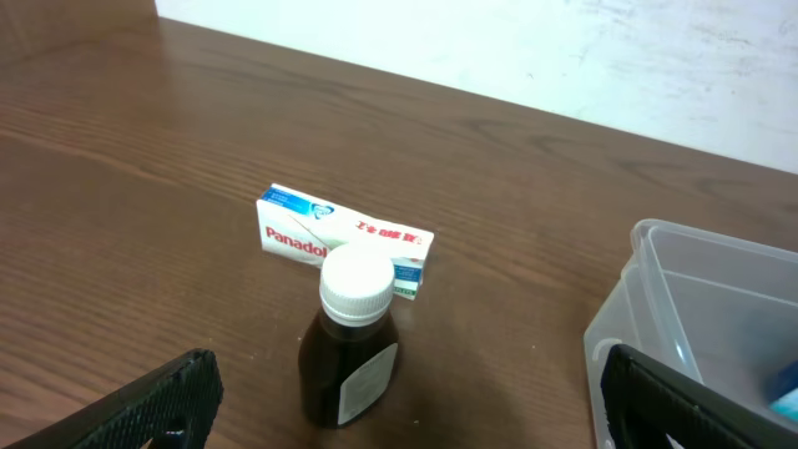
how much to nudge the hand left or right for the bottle left by 0.8 inches
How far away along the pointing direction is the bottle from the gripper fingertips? 2.4 inches
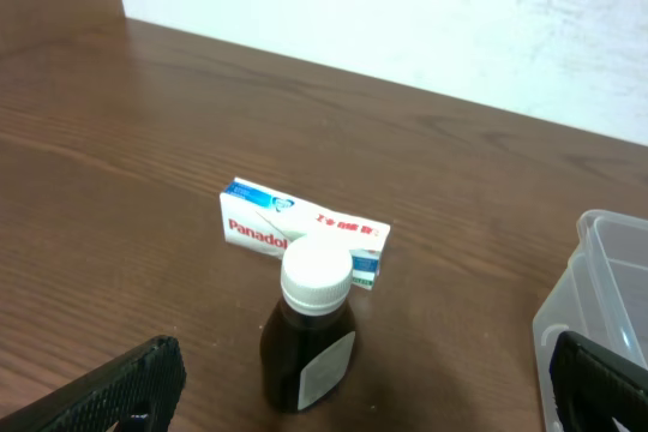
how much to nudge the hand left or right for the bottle left by 0.8 inches
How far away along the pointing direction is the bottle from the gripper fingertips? 2.4 inches
